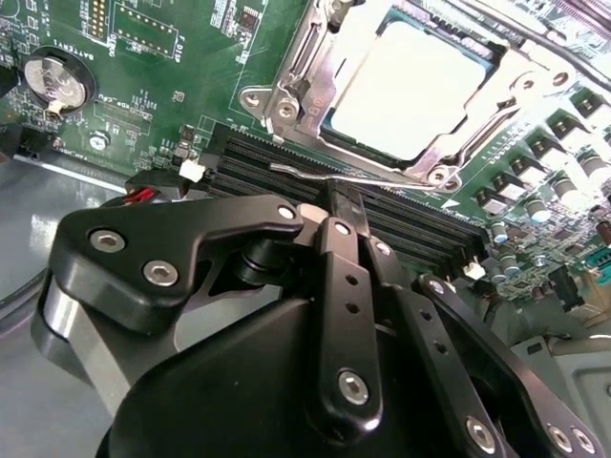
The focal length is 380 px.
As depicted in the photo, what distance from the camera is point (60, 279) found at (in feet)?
0.229

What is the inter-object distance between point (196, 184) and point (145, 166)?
0.032m

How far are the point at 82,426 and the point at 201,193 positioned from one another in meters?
0.089

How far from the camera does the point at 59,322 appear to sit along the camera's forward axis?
7.4 centimetres

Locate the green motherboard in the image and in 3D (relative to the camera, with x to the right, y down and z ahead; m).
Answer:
(162, 86), at (-0.053, -0.052, 0.139)

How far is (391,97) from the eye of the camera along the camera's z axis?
5.11 inches

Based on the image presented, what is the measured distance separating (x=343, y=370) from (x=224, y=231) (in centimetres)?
4.4

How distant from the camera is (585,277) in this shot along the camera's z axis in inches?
8.35

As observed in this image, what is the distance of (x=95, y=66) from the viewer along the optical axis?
5.29 inches

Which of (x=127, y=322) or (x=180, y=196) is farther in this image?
(x=180, y=196)

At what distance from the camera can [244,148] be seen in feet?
0.505

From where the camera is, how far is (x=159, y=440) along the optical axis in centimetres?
5.0

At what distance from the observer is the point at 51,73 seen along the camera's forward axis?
0.131 metres

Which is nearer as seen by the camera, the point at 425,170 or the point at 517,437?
the point at 517,437

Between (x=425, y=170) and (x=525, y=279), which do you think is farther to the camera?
(x=525, y=279)

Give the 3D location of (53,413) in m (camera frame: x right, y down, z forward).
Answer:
(-0.076, 0.057, 0.113)

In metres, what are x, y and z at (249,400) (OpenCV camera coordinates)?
(-0.009, 0.028, 0.061)

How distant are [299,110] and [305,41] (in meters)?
0.025
